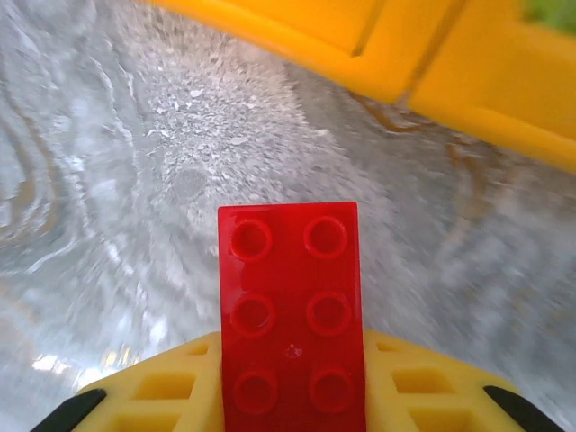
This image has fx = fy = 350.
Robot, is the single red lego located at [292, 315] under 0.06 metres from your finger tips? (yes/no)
Yes.

